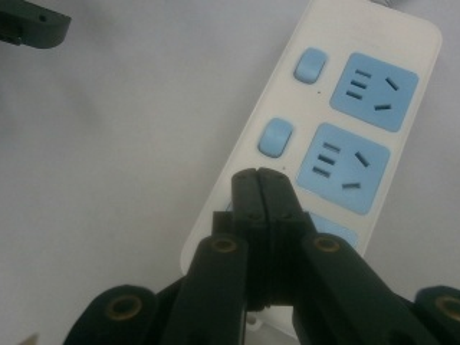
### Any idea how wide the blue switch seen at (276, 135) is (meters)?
0.012

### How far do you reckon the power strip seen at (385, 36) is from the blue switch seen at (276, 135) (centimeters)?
7.8

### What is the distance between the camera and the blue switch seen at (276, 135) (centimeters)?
14.3

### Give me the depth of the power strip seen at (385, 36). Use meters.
0.156

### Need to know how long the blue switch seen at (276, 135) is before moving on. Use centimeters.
1.8

